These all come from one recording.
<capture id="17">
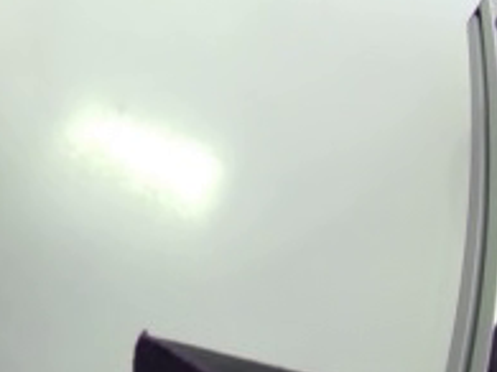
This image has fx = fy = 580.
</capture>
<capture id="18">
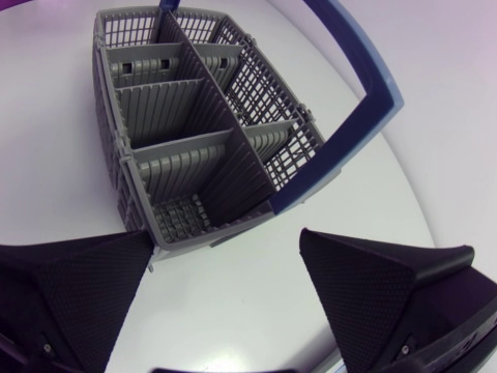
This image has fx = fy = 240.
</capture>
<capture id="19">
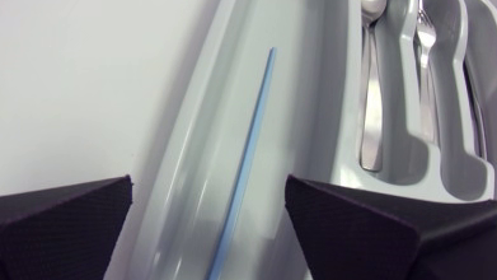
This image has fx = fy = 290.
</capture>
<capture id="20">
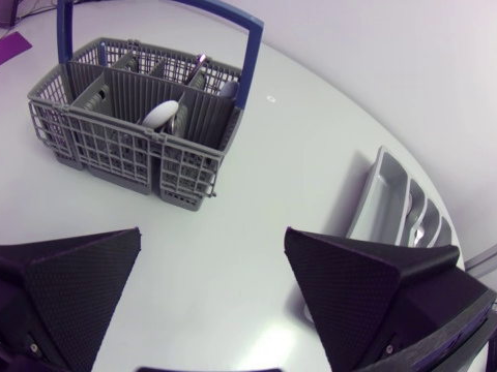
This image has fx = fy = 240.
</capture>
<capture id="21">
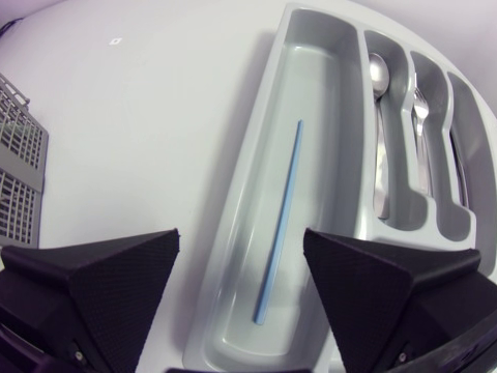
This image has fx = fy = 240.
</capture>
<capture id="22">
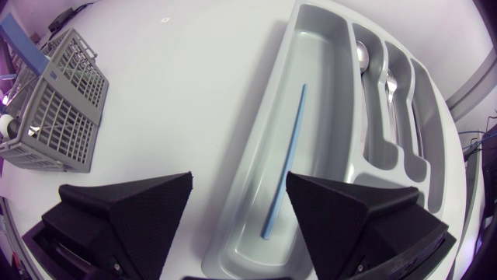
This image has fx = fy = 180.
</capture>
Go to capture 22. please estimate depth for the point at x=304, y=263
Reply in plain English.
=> About 10.9cm.
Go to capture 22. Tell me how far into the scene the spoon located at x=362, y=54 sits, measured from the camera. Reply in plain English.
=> It's 21.0cm away.
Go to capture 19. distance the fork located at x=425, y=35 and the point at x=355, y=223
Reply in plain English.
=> Straight line: 23.5cm.
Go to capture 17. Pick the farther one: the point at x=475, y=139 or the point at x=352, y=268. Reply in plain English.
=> The point at x=475, y=139 is further.
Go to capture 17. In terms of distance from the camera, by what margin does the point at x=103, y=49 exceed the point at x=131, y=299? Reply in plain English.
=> My estimate is 7.2cm.
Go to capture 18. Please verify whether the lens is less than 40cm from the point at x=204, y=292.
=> Yes
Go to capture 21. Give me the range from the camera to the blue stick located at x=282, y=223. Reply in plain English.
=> It's about 18.1cm away.
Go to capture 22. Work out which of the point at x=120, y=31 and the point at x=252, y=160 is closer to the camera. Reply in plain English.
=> I'd say the point at x=252, y=160.
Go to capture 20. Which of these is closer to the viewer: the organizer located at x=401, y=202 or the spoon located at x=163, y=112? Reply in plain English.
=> The spoon, it seems.
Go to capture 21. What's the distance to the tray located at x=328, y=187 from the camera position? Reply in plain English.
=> The tray located at x=328, y=187 sits about 19.2cm away.
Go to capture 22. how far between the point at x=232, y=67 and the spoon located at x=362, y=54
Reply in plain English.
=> approx 20.6cm
